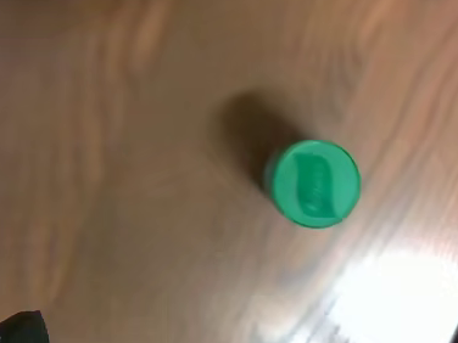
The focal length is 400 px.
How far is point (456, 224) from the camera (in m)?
0.393
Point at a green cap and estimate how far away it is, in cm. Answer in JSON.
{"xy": [314, 180], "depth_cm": 28.7}
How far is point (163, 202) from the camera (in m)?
0.360
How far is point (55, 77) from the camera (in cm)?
33.7
